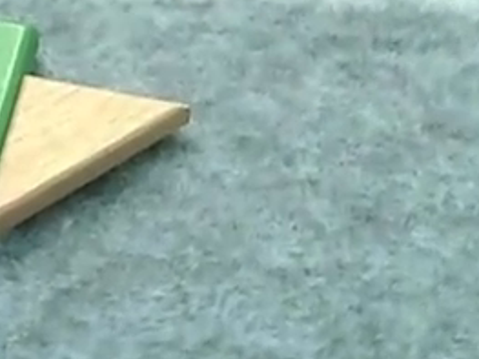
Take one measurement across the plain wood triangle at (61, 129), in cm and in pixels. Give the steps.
True size ≈ 2.5 cm
Edges: (30, 77), (92, 180)
Size in the image = √((92 − 30)² + (180 − 77)²) = 120 px
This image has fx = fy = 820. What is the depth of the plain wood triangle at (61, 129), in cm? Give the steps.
Distance = focal length × true size ÷ size in the image = 820 × 2.5 ÷ 120 = 17.1 cm
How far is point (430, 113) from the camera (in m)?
0.18
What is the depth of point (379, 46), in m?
0.18
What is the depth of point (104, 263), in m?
0.17
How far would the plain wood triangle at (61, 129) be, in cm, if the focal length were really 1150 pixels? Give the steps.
Distance = focal length × true size ÷ size in the image = 1150 × 2.5 ÷ 120 = 24.0 cm
